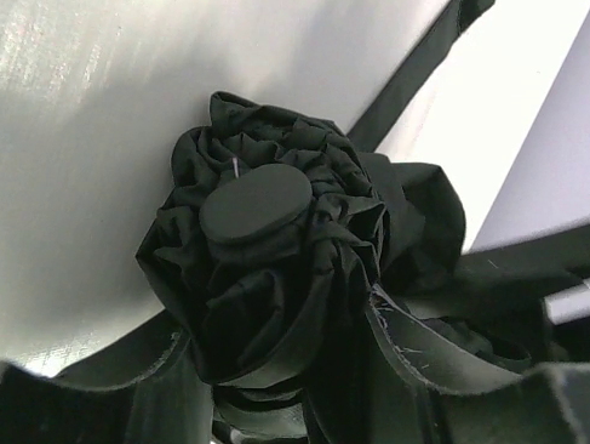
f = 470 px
Say the depth of the spot at 566,24. Give it in centimetres. Tell me briefly.
Answer: 53.1 cm or so.
What is the distance between the camera and the strap seen at 434,45, in centimetres? Answer in a sentence.
Answer: Its depth is about 22.8 cm.
Could you tell me how far apart the strap seen at 434,45 and the spot at 138,144 really are, in centimetres? Tell me briefly.
Answer: Approximately 17.3 cm.
Is the spot at 309,141 more in the foreground than the spot at 462,359? Return a boolean.
Answer: False
how far away is the spot at 138,144 from the camera in this shot
Give it in centimetres. Tell me briefly.
Answer: Around 10.6 cm.
What depth would a depth sensor at the camera report for the spot at 30,111, in centimetres? Answer in a sentence.
Answer: It's 8.2 cm away.
Please determine how far apart the spot at 30,111 and the spot at 309,141 are. Give it in centimetres. Tell me briefly.
Answer: Around 6.3 cm.
